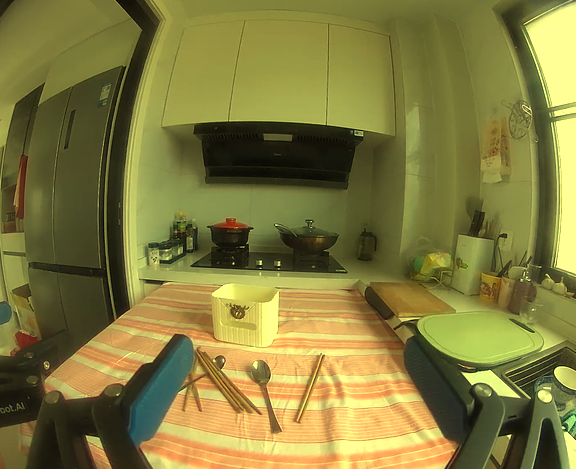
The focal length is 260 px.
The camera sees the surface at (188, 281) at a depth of 106.0 cm.
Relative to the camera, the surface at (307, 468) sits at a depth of 24.1 cm.
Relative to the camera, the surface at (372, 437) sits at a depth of 29.9 cm.
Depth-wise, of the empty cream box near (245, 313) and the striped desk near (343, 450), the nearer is the striped desk.
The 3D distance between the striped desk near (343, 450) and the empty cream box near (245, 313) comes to 39.3 cm.
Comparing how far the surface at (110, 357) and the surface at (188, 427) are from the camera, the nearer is the surface at (188, 427).
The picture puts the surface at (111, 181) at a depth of 94.3 cm.
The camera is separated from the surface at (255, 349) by 58.6 cm.
